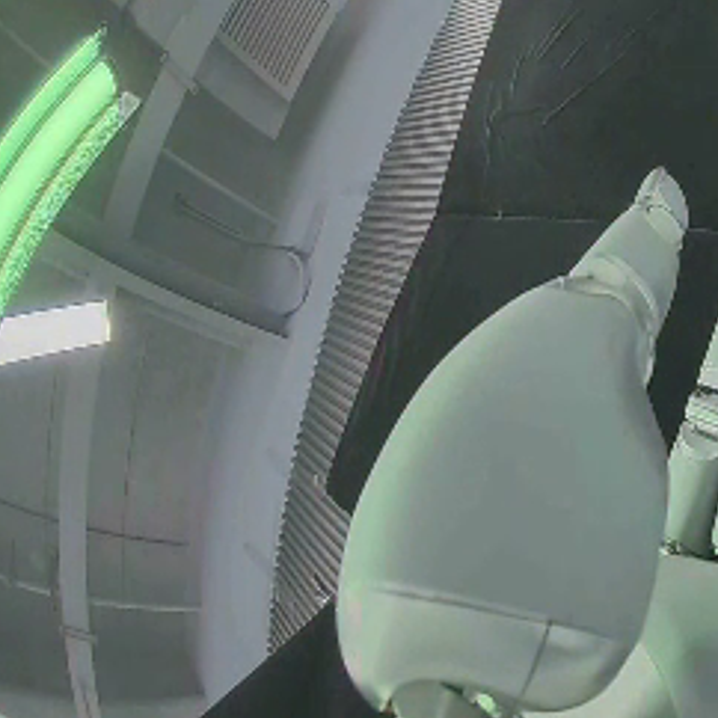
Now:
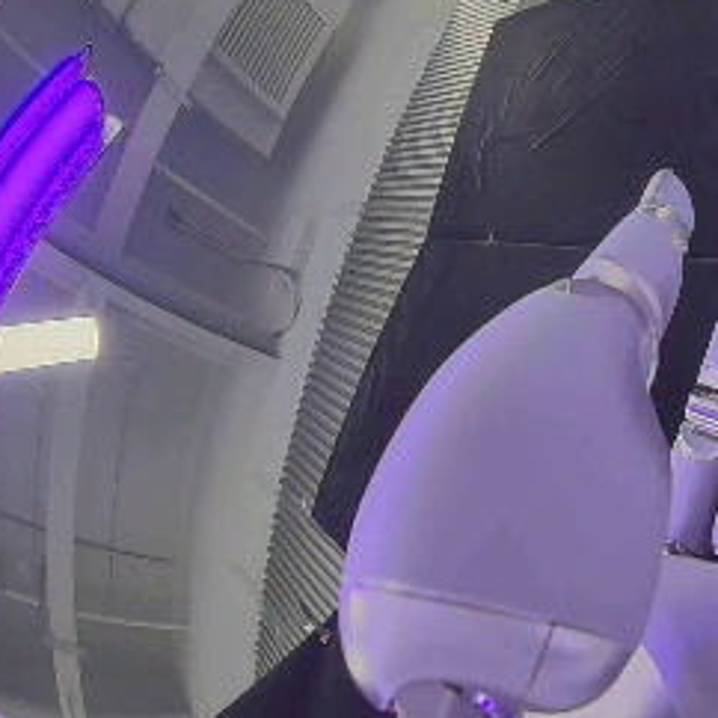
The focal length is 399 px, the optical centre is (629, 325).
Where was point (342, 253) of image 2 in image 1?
[351, 232]
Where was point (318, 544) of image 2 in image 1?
[332, 519]
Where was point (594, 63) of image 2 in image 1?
[602, 40]
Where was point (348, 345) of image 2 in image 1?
[358, 322]
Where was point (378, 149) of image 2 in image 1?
[385, 129]
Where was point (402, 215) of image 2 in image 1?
[411, 192]
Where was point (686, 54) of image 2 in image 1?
[694, 30]
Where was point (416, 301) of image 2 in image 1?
[427, 276]
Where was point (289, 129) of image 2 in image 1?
[295, 111]
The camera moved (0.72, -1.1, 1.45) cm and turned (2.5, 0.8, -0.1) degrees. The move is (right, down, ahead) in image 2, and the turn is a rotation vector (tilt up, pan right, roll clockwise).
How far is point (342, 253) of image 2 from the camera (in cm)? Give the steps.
In image 1: (351, 232)
Lens distortion: too large to triangulate
Depth by eye ≈ 128.0 cm
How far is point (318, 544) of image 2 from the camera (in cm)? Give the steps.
In image 1: (332, 519)
Lens distortion: too large to triangulate
Depth by eye ≈ 94.9 cm
